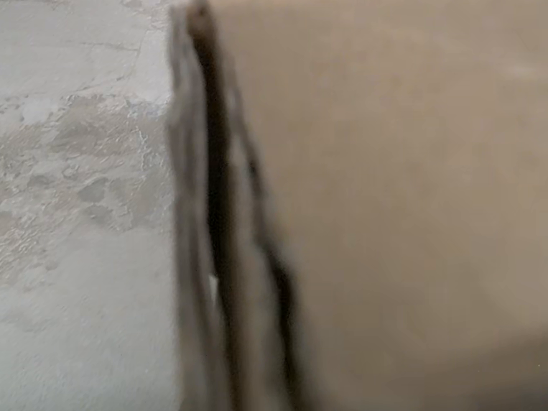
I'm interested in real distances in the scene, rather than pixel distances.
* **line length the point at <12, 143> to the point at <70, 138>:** 0.029 m
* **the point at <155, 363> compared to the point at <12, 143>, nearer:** the point at <155, 363>
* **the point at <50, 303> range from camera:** 0.188 m
